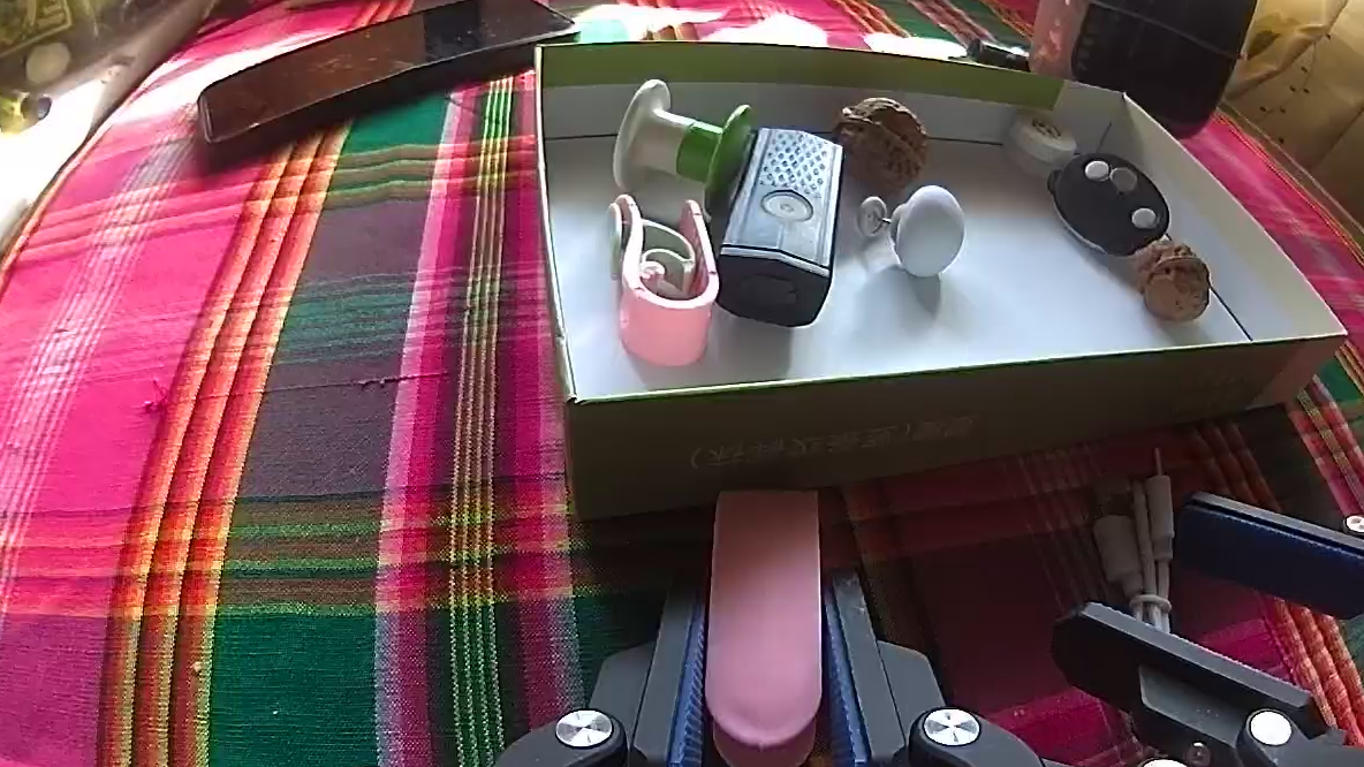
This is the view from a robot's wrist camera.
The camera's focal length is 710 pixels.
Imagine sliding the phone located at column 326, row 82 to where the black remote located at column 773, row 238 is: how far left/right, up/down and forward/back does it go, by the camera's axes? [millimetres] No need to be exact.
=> 168 to the right; 85 down; 50 back
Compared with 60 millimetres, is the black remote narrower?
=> yes
